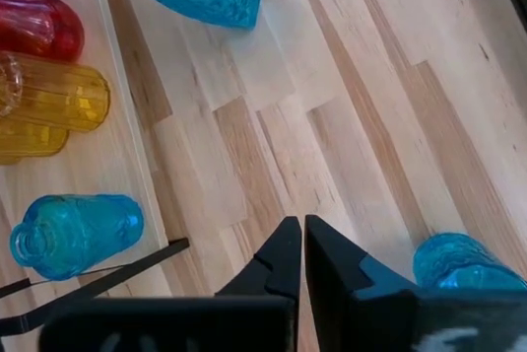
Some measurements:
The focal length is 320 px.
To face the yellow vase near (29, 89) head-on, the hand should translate 20.4 cm left and 3.1 cm up.
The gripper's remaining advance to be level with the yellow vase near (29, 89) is 16.5 cm.
